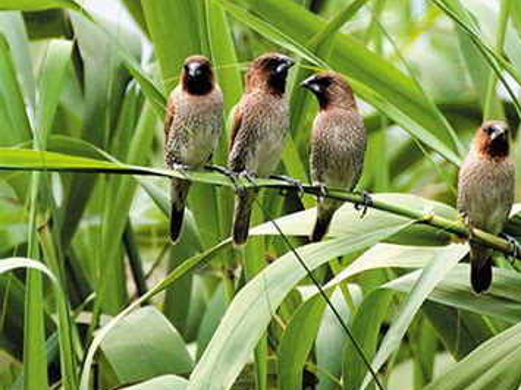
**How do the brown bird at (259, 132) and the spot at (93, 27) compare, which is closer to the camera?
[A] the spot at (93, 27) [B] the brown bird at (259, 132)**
B

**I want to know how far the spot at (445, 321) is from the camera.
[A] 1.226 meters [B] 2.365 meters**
A

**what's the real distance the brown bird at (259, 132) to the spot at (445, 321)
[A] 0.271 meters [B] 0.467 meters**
A

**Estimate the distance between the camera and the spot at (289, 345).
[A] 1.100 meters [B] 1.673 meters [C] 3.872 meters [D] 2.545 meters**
A

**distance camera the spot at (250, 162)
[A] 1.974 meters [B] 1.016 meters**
B

